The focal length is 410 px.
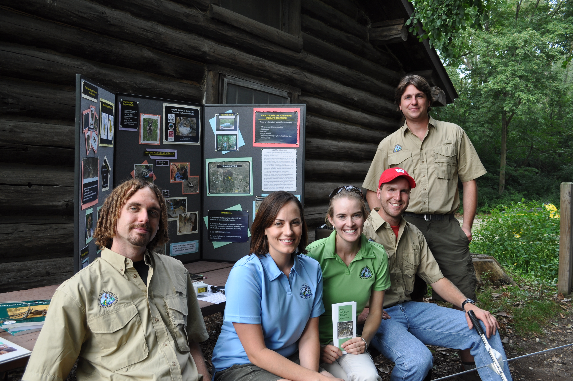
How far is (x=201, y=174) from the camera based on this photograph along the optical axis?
3.69 meters

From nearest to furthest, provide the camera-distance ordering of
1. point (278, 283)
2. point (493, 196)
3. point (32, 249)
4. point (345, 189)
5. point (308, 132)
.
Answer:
point (278, 283), point (345, 189), point (32, 249), point (308, 132), point (493, 196)

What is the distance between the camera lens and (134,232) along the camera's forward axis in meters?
1.83

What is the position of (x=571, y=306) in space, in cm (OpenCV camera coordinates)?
(362, 147, 518)

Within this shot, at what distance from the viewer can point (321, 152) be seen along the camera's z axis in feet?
20.7

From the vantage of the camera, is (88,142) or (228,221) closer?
(88,142)

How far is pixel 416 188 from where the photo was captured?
3.45m

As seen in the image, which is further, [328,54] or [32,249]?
[328,54]

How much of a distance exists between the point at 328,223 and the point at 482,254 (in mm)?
4993

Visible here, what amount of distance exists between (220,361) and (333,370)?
627 millimetres

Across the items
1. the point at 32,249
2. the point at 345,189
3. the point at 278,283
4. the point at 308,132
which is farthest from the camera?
the point at 308,132

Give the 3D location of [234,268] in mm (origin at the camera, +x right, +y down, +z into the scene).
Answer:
(-262, 392, 2053)

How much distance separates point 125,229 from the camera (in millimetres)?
1837

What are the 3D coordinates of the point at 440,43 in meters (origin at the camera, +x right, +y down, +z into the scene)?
(2.40, -2.30, 6.36)

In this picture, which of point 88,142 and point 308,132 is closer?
point 88,142

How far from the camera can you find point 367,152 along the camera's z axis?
750 centimetres

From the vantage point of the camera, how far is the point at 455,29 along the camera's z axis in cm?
592

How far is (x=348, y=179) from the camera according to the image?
706cm

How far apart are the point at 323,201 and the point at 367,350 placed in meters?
4.05

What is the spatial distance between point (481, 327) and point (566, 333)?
9.12 feet

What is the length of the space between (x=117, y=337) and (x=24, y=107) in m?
2.36

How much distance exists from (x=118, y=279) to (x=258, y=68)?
12.5 ft

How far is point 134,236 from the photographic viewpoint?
1.83 m
